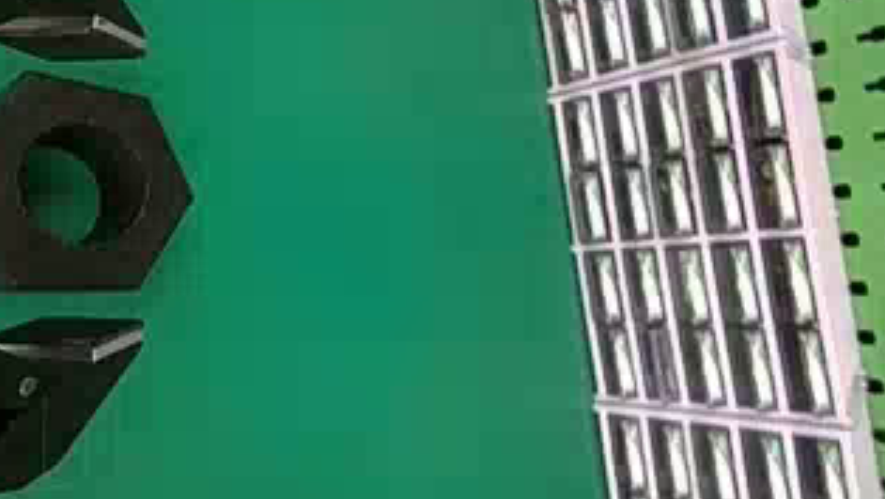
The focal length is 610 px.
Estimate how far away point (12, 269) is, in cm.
22.0
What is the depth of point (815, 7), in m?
0.618
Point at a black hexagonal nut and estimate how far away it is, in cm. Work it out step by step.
Pixel: (69, 116)
Edge pixels: (54, 80), (54, 288)
Apparent span = 288 - 80 = 208 px
Physical span ≈ 8.1 cm
Distance = focal length * physical span / apparent span = 610 * 8.1 / 208 = 23.8 cm
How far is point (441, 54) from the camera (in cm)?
52.1
